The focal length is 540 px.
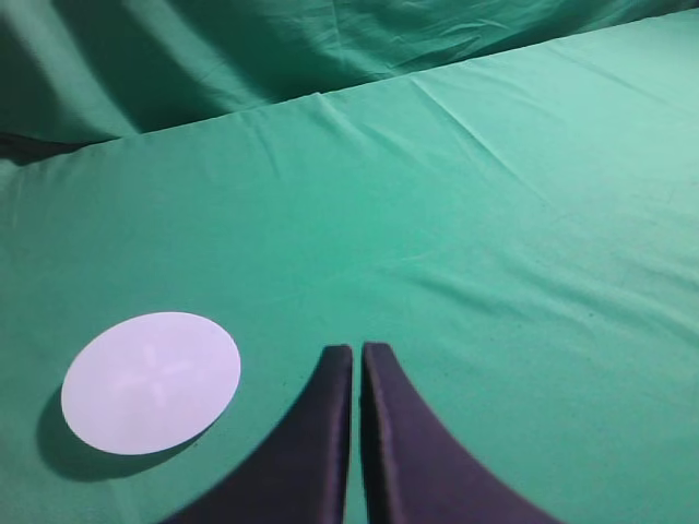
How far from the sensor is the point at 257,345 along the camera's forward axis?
408 mm

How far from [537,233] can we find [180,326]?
1.024 feet

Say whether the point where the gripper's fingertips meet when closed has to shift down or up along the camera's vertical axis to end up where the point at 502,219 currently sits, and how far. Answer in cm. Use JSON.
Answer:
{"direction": "up", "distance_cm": 5.4}

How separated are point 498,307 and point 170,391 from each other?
247 millimetres

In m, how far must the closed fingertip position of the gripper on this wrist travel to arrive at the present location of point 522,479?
0.24

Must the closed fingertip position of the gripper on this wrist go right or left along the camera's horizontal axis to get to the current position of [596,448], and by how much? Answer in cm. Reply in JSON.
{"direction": "right", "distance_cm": 14.4}

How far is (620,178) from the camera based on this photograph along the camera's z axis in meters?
0.53

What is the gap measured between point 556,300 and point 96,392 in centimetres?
34.0

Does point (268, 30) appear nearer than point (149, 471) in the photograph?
No

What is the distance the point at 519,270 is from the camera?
17.40 inches

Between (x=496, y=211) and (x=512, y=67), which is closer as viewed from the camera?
(x=496, y=211)

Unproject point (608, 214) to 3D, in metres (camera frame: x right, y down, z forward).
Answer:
(0.233, -0.027, 0.487)

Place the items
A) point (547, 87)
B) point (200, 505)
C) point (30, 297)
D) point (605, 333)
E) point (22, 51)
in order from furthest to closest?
1. point (547, 87)
2. point (22, 51)
3. point (30, 297)
4. point (605, 333)
5. point (200, 505)

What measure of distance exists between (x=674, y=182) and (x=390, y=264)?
28.9 centimetres

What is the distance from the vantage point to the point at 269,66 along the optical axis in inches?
29.53

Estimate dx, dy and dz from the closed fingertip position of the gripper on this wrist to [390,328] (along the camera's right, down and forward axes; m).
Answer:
(0.029, 0.032, 0.288)

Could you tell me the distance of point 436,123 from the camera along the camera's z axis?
65.7cm

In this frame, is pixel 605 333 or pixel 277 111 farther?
pixel 277 111

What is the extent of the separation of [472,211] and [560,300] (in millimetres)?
132

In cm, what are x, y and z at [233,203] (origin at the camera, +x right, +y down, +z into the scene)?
(-12.2, -4.3, 56.3)

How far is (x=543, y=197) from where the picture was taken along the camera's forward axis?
51.8 cm

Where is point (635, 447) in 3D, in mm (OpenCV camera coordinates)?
(168, 119, 319)

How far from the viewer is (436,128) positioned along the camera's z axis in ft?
2.12

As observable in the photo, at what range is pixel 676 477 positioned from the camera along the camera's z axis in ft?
0.99

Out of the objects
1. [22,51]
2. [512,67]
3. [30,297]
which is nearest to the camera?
[30,297]

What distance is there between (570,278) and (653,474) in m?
0.16

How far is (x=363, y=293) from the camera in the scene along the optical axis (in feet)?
1.45
